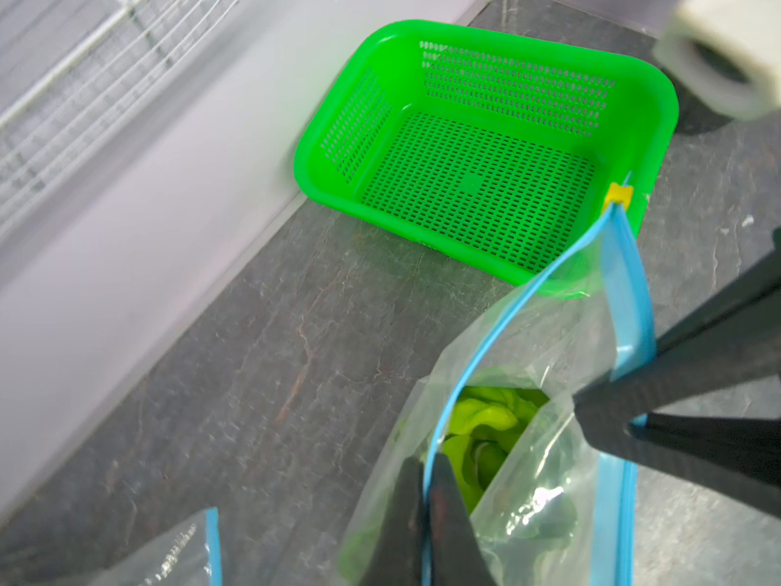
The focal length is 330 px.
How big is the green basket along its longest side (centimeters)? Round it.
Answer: 37
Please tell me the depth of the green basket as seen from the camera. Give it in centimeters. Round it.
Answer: 46
